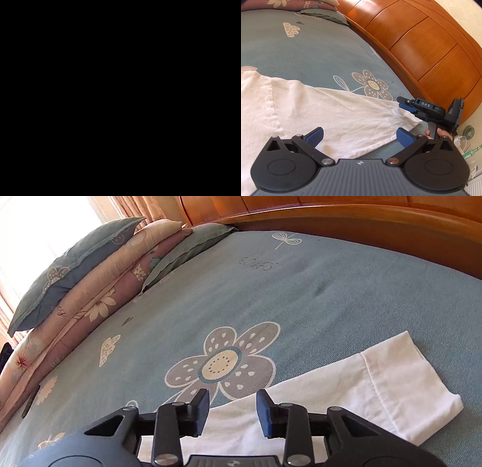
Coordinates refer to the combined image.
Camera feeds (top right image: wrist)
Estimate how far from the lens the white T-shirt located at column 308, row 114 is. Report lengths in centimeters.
About 16.5 centimeters from the camera.
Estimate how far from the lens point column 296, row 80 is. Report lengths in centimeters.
About 18.3 centimeters from the camera.
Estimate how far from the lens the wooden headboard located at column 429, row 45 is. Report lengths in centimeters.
About 49.1 centimeters from the camera.
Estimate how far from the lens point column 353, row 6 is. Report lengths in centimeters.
About 69.3 centimeters from the camera.
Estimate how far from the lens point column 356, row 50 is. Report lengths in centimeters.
About 47.8 centimeters from the camera.
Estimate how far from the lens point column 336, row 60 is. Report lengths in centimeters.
About 32.6 centimeters from the camera.
